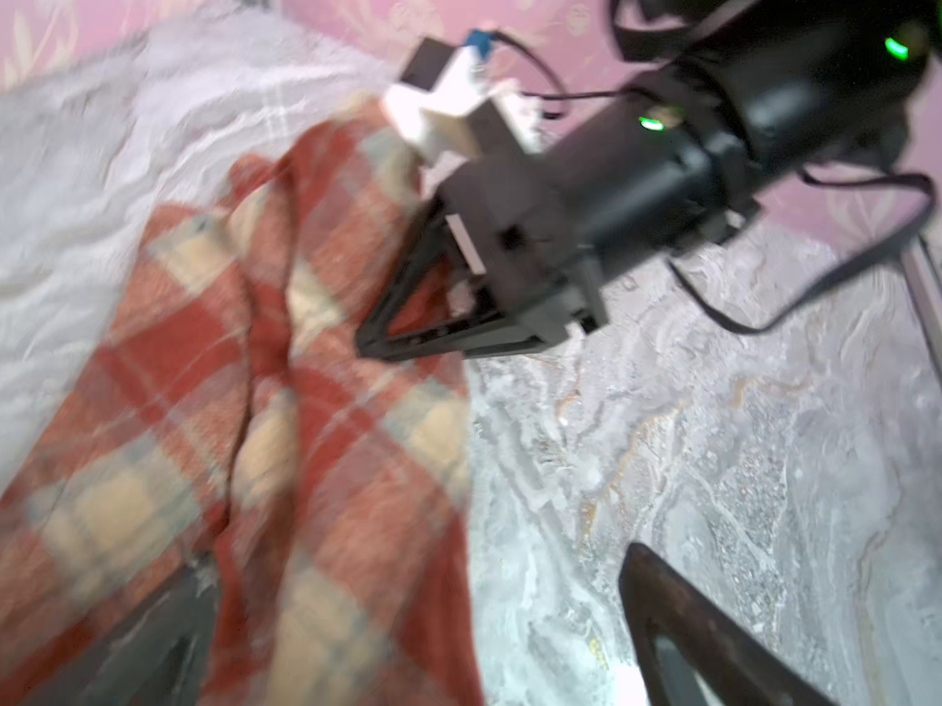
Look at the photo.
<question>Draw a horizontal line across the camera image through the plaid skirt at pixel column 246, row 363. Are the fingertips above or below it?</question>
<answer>below</answer>
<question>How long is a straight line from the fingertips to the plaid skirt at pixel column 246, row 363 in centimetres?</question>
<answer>16.3 centimeters</answer>
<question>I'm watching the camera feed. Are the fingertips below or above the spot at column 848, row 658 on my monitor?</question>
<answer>above</answer>
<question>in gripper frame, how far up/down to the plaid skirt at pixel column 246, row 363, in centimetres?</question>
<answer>down by 2.8 centimeters</answer>
